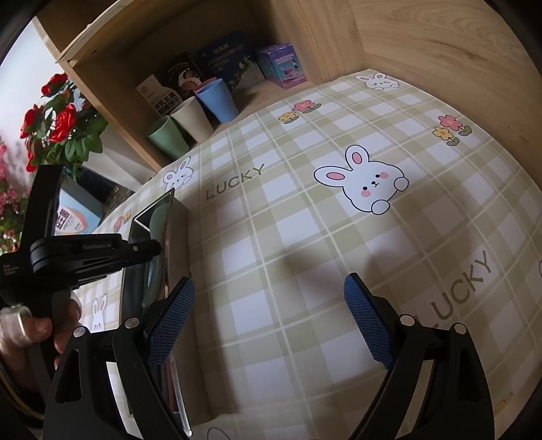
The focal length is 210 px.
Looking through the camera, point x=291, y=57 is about 38.2 cm away.
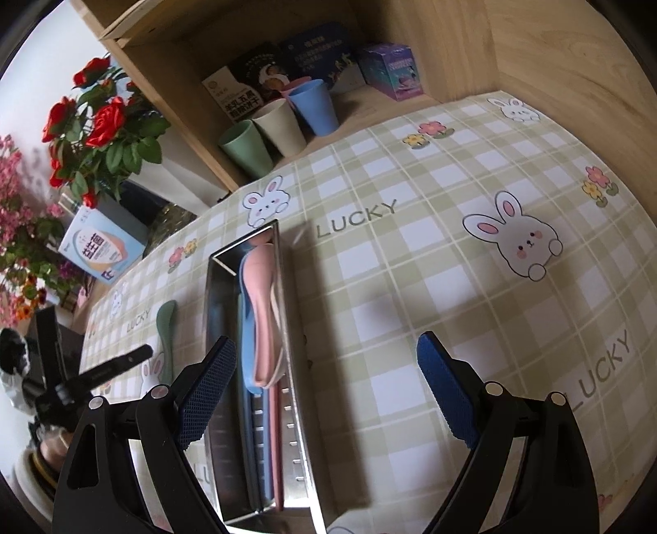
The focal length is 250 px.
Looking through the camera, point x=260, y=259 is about 23.6 cm away.
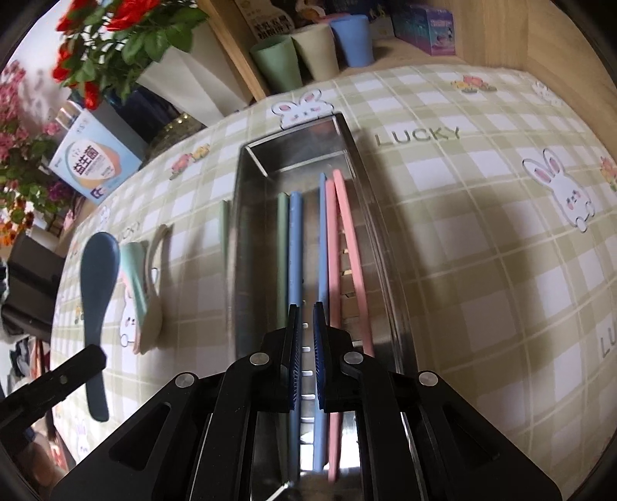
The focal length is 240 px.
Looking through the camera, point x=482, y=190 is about 14.7 cm away.
